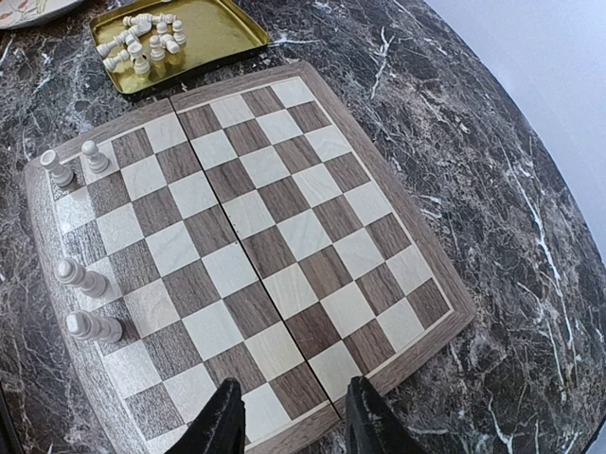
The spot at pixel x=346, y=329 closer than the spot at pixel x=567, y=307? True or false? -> true
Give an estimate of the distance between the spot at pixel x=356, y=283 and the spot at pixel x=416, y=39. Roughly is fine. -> Estimated: 39 centimetres.
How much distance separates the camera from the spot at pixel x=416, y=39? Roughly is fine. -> That's 41 centimetres.
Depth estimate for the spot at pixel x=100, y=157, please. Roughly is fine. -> It's 21 centimetres away.
